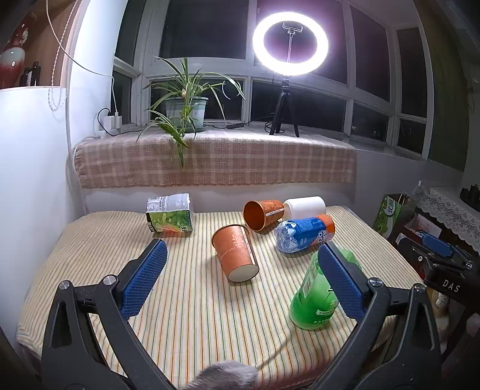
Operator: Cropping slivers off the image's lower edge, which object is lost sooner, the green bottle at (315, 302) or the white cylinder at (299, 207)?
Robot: the green bottle
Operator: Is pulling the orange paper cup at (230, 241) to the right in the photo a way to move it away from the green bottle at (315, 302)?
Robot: no
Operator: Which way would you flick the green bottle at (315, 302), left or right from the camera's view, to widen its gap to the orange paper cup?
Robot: right
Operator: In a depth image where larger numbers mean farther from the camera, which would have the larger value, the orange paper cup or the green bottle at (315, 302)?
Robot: the orange paper cup
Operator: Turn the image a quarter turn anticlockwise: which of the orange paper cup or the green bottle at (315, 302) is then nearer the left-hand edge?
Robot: the orange paper cup
